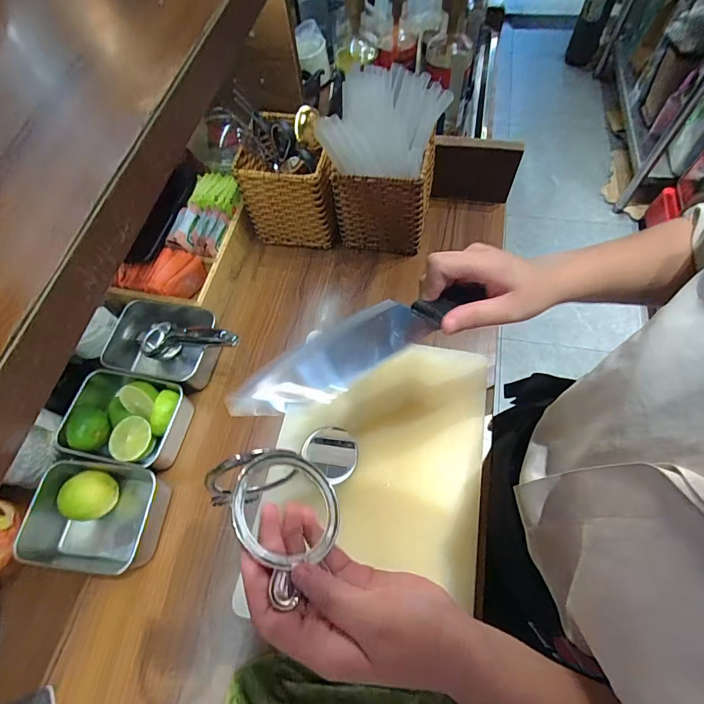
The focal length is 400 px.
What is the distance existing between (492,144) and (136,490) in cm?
67.0

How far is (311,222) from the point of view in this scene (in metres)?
0.588

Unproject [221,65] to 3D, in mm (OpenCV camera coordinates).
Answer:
(-171, -373, 518)

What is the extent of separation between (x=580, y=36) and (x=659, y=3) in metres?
0.317

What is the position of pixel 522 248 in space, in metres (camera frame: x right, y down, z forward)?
(0.685, -0.415, 1.594)

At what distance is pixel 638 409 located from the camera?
0.246 m

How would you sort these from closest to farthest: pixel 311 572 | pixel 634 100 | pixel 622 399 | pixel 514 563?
1. pixel 311 572
2. pixel 622 399
3. pixel 514 563
4. pixel 634 100

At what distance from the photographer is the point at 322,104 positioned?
0.923m

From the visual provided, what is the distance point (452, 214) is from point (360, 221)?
169 millimetres

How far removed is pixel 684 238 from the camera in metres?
0.351

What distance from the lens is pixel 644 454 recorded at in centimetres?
23.8

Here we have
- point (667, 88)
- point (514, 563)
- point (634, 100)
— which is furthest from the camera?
point (634, 100)

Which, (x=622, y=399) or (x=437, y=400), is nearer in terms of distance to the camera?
(x=622, y=399)

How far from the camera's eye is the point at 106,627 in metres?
0.427

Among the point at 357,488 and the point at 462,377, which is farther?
the point at 462,377

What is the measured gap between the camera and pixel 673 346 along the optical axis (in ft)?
0.797

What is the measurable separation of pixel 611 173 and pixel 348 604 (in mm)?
2153

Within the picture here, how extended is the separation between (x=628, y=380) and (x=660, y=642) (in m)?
0.141

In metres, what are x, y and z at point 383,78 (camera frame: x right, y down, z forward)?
(0.039, -0.335, 0.488)

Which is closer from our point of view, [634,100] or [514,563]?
[514,563]

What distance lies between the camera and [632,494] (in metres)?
0.230

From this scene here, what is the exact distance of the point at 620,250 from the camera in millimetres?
352

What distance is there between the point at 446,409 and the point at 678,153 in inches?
64.31
